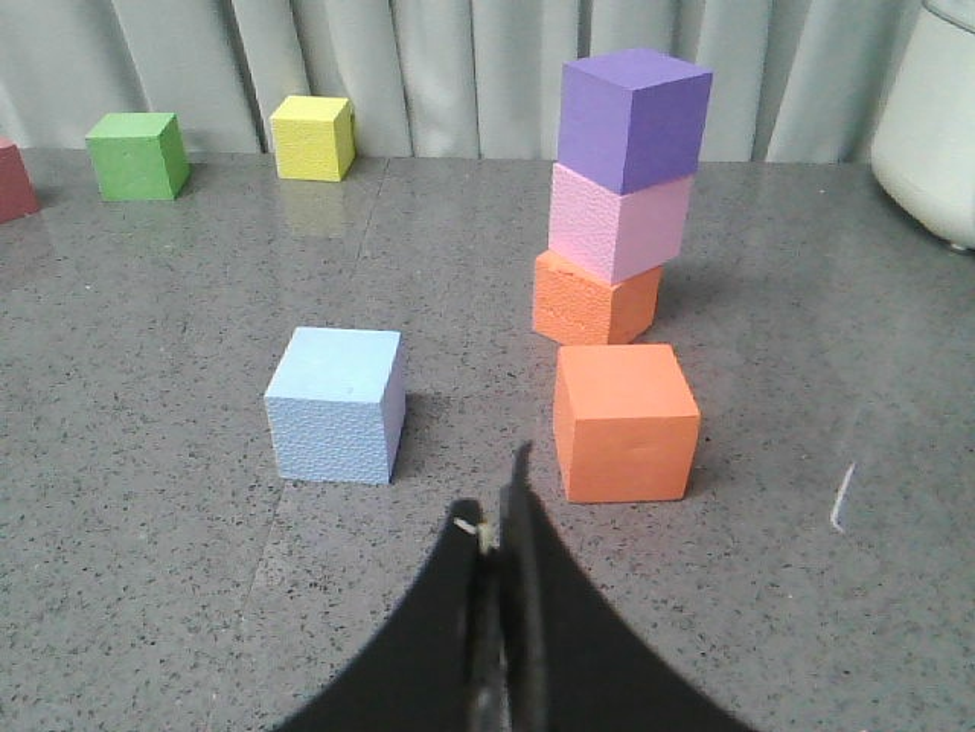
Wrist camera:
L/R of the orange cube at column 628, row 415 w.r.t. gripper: right
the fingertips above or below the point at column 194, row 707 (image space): above
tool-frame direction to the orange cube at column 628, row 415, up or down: down
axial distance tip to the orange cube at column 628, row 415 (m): 0.232
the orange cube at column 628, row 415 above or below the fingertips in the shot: above
